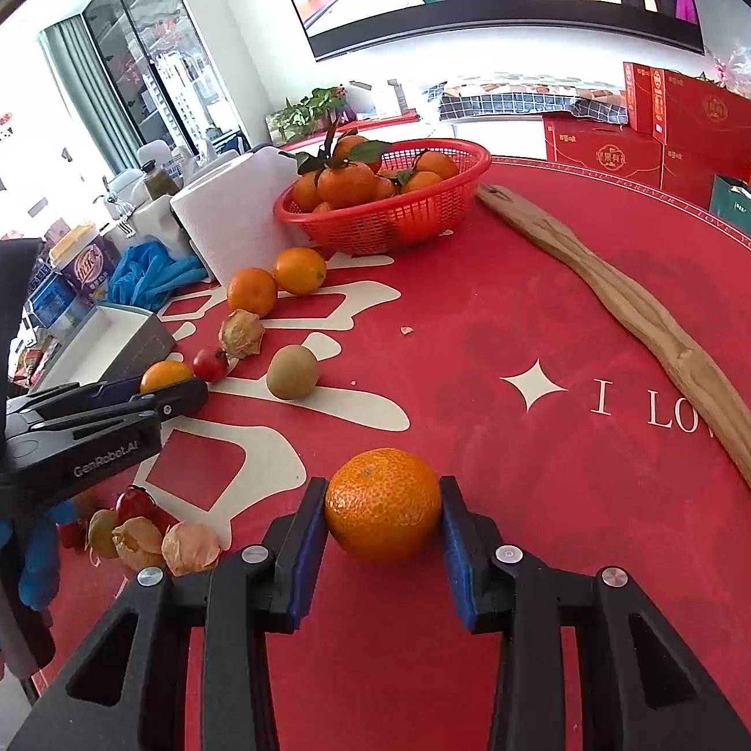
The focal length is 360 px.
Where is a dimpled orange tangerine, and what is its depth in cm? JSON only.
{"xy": [382, 504], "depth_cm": 9.4}
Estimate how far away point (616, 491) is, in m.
0.107
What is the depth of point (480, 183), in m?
0.271
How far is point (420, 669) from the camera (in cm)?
9.1
